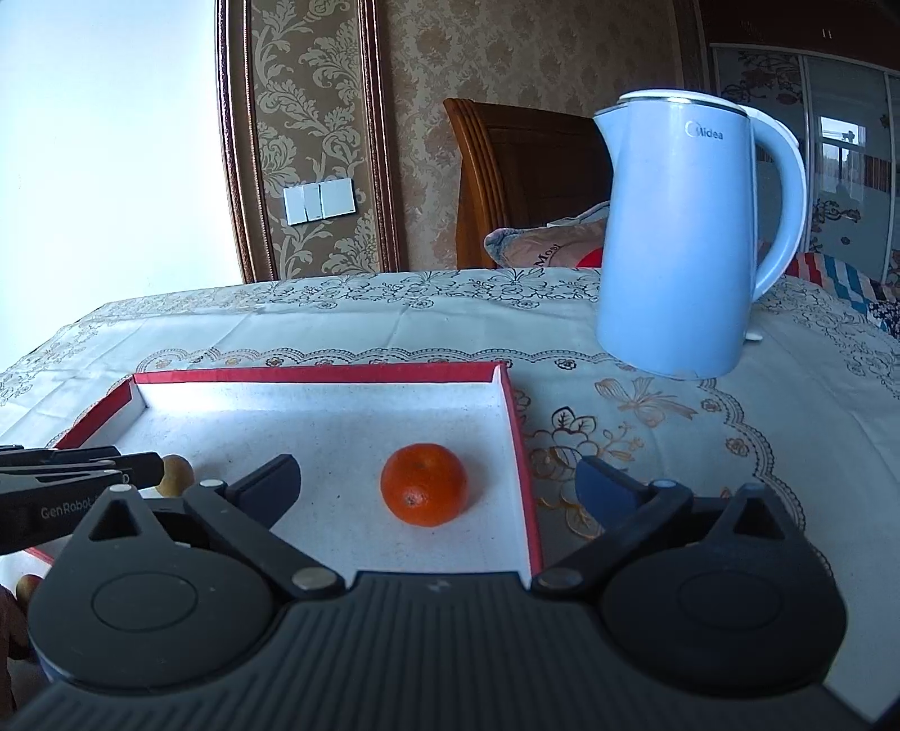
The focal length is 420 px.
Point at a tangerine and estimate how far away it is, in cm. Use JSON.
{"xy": [423, 478], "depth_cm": 19.3}
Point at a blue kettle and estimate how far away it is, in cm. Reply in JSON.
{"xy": [682, 278], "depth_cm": 28.6}
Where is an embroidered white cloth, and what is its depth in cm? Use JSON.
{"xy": [617, 412], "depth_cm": 27.3}
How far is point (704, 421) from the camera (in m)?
0.25
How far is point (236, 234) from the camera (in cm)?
84.0
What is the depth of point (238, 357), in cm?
40.0
